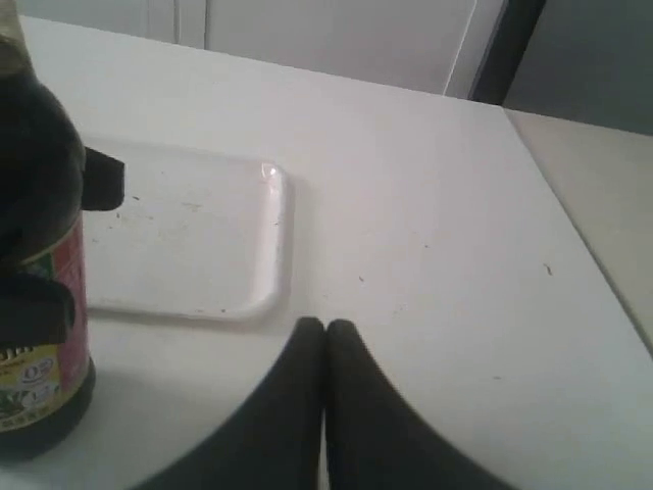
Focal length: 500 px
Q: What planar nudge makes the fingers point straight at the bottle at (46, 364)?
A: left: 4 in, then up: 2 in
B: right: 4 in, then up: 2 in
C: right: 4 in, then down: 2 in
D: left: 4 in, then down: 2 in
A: D
